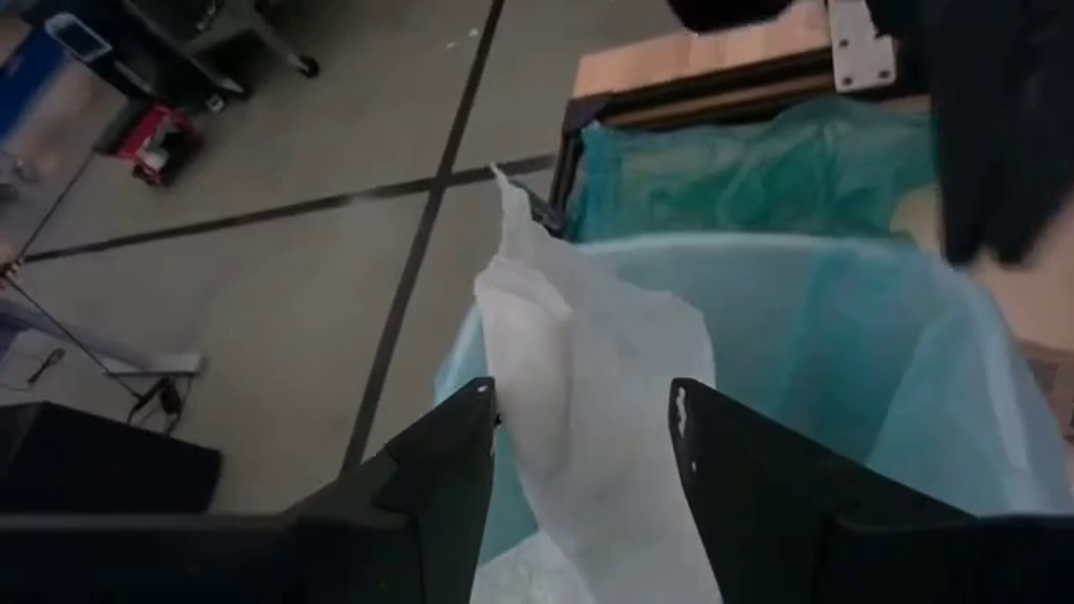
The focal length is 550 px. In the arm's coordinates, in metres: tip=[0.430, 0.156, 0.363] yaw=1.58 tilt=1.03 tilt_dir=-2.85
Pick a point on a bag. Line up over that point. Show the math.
Bag: pixel (839, 351)
Where the gripper would land: (615, 429)
Offset right in the picture ≈ 0.058 m
Offset up in the picture ≈ 0.050 m
Picture right, in the arm's axes = (cos(yaw), sin(yaw)) = (cos(1.58), sin(1.58)) = (-0.009, 1.000)
Picture up, in the arm's axes = (-sin(yaw), cos(yaw)) = (-1.000, -0.009)
Move = offset right * picture right + offset up * picture up = 0.058 * (-0.009, 1.000) + 0.050 * (-1.000, -0.009) = (-0.051, 0.058) m
Goal = tip + move = (0.430, 0.156) + (-0.051, 0.058) = (0.379, 0.214) m
Length of the move = sqrt((-0.051)^2 + 0.058^2) = 0.077 m
Lined up before the move (within 0.02 m)? 0.077 >= 0.02, so no
